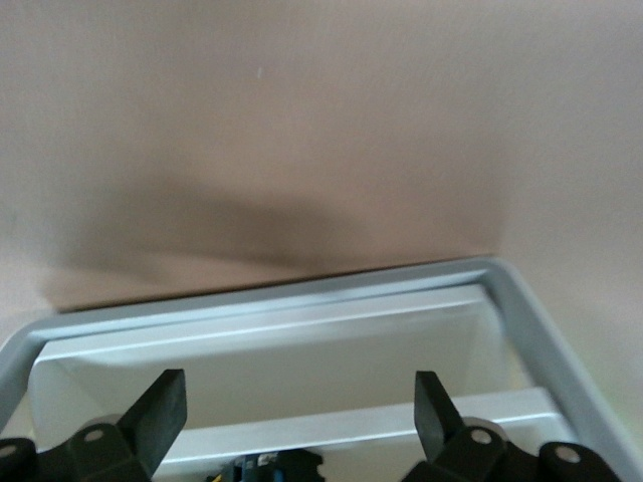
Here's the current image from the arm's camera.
- the surface at [524, 299] vs the surface at [401, 402] closest: the surface at [524, 299]
- the white tray-like drawer seen at [301, 291] depth from viewpoint: 0.219 m
